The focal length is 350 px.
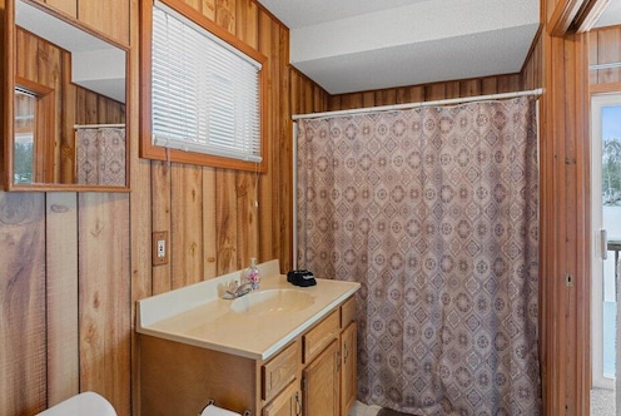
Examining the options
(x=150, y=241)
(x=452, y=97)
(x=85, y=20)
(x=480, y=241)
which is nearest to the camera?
(x=85, y=20)

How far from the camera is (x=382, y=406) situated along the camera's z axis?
2.31m

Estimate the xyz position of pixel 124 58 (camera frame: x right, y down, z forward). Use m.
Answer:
(-0.72, -0.58, 1.34)

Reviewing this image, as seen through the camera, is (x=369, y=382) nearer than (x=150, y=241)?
No

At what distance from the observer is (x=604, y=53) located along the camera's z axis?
2.36 metres

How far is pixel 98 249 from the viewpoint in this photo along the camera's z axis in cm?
125

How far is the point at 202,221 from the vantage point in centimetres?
174

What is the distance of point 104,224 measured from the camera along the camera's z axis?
128 cm

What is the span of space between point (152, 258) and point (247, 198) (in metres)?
0.75

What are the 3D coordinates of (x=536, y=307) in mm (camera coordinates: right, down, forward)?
(1286, 573, 2059)

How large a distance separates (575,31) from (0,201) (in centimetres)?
240

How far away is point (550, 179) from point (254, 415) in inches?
69.3

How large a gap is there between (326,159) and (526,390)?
182cm

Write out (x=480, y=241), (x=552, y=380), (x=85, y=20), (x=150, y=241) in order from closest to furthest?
(x=85, y=20)
(x=150, y=241)
(x=552, y=380)
(x=480, y=241)

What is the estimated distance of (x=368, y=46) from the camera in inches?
89.9

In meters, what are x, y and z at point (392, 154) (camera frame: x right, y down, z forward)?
(0.52, -0.34, 2.32)

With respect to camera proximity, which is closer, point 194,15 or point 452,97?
point 194,15

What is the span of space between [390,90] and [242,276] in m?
2.01

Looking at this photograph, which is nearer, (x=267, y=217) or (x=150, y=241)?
(x=150, y=241)

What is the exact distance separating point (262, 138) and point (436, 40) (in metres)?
1.19

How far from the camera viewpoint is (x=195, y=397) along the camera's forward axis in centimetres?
128

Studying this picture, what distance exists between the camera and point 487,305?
2.12 m

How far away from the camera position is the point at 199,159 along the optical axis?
1.71 m
